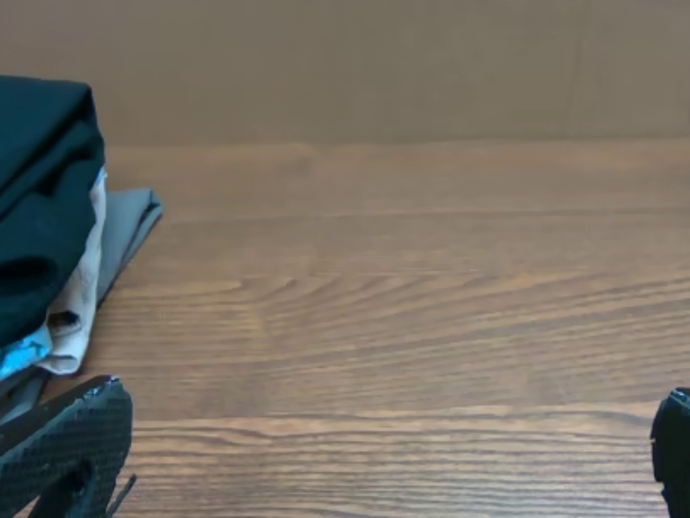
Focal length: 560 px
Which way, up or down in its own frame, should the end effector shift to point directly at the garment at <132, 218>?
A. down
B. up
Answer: A
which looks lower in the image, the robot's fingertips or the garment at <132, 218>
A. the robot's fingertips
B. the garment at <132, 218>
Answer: A
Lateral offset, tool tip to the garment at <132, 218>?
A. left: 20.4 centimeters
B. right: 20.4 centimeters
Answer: A
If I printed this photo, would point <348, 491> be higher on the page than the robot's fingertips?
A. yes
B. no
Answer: B
